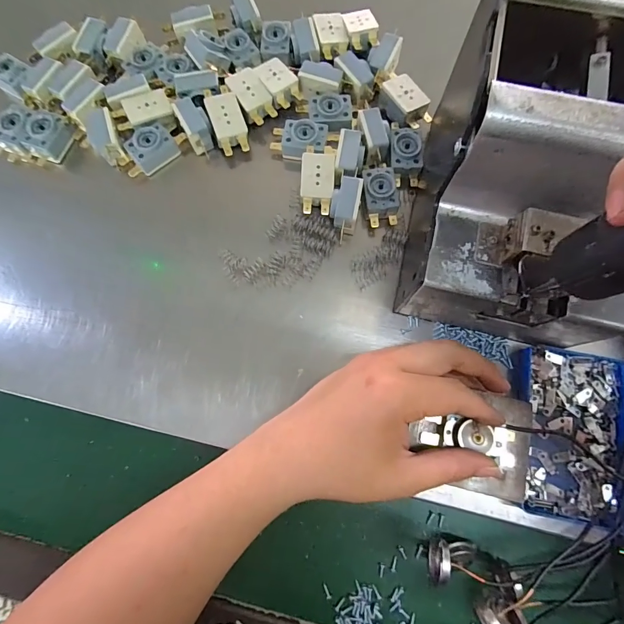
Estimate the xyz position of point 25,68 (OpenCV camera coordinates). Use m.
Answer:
(-0.259, -0.220, 0.337)

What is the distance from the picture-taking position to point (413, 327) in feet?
0.949

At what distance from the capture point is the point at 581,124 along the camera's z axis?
0.165 metres

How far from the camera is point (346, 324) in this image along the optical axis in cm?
29.3

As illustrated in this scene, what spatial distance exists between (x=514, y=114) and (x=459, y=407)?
0.150 m

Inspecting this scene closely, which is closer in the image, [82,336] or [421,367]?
[421,367]

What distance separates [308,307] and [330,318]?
0.065 feet

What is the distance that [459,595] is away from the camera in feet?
0.882

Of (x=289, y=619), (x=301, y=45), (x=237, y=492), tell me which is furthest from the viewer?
(x=301, y=45)

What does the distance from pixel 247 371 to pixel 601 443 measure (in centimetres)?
25.8

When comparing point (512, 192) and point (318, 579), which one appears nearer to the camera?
point (512, 192)

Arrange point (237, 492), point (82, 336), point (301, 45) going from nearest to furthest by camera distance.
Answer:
1. point (237, 492)
2. point (82, 336)
3. point (301, 45)

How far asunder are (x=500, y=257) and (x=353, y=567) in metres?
0.238

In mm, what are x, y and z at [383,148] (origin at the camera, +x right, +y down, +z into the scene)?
(58, -133, 304)

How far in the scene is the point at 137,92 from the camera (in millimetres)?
324

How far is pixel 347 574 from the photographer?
0.888 feet

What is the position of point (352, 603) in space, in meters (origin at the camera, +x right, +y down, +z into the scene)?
(0.029, 0.208, 0.266)

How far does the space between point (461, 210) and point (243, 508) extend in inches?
8.50

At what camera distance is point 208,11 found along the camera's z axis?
343 millimetres

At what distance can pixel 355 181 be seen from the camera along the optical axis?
0.293 meters

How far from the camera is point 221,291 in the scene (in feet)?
0.976

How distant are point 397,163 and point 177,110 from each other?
0.624 feet

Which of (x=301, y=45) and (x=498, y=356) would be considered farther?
(x=301, y=45)
